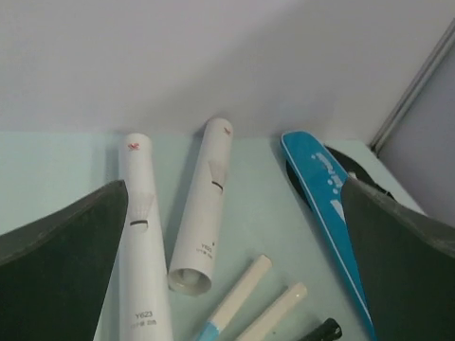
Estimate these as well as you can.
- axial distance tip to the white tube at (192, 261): 110 millimetres
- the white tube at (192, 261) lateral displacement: 60 millimetres to the left
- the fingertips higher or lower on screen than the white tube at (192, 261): higher
